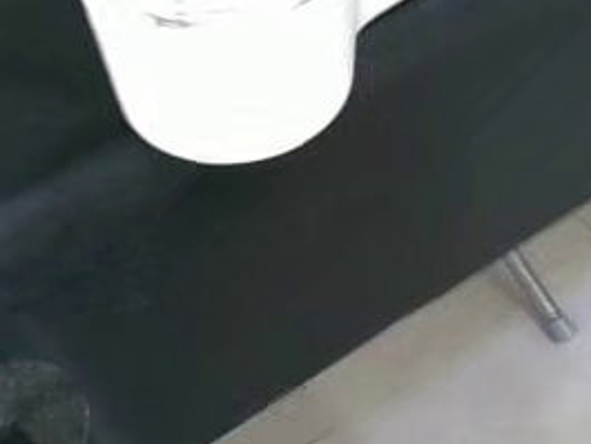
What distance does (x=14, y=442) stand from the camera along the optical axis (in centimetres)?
8.0

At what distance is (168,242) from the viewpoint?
21.9cm

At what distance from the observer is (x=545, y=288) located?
40.70 inches

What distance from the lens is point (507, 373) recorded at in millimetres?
1010

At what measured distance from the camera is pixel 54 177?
0.206 m
